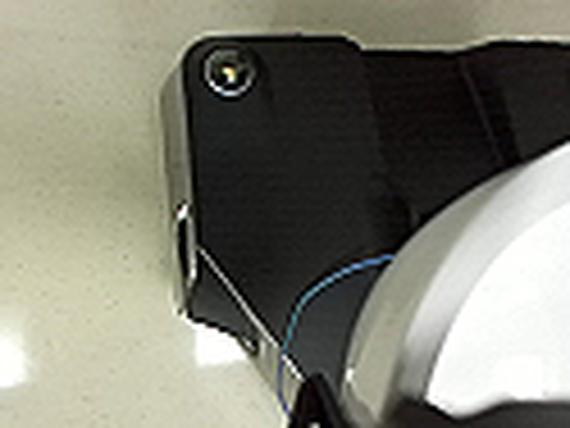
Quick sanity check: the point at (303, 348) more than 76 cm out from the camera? No.
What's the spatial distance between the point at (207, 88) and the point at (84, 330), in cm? 47.3
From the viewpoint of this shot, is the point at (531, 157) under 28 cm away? No.
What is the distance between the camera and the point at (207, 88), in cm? 45.8
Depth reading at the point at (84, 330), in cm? 68.2
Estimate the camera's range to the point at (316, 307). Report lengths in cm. 41.9
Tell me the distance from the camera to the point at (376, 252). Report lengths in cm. 44.5
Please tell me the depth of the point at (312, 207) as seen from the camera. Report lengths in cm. 44.6
